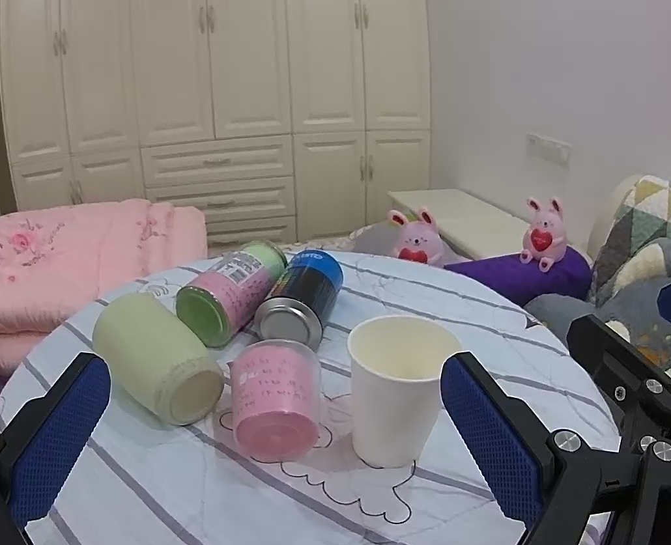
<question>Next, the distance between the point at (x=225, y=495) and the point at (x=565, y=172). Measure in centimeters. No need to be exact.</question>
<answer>approximately 140 centimeters</answer>
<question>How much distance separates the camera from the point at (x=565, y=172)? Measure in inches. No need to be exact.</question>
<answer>approximately 47 inches</answer>
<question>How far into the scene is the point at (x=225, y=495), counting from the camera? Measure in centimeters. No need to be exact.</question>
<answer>approximately 22 centimeters</answer>
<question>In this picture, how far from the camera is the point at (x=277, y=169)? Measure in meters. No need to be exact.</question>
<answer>approximately 2.01 meters</answer>
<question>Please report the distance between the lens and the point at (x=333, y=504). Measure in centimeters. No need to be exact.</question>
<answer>approximately 22 centimeters</answer>
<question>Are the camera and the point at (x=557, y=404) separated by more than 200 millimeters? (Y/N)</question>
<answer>Y</answer>
